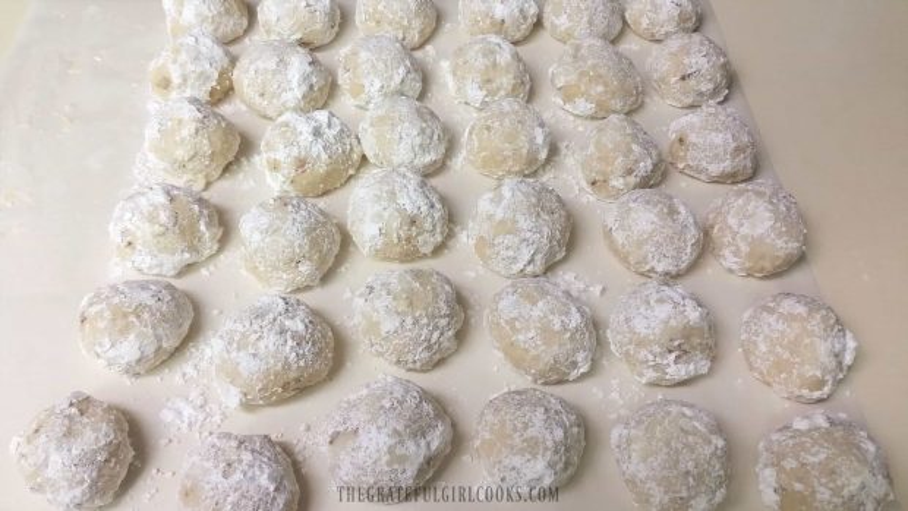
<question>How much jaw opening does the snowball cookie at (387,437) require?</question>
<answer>3.7 cm</answer>
